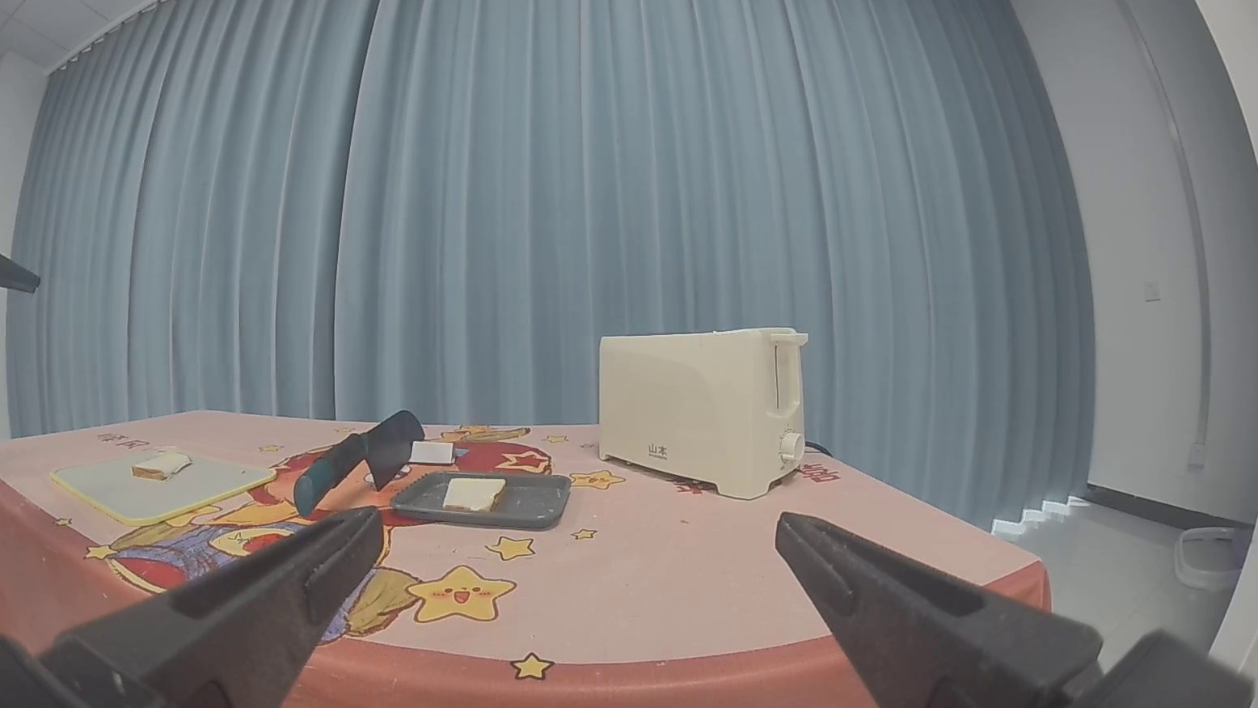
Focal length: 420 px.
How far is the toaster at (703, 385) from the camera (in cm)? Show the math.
True span ≈ 14.9 cm
Edges: (703, 333), (703, 482)
Span in pixels = 482 - 333 = 149 px
Depth = focal length × true span / span in pixels = 420 × 14.9 / 149 = 42.0 cm
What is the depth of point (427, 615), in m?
0.203
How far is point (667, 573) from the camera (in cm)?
25.1
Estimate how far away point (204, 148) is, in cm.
133.9
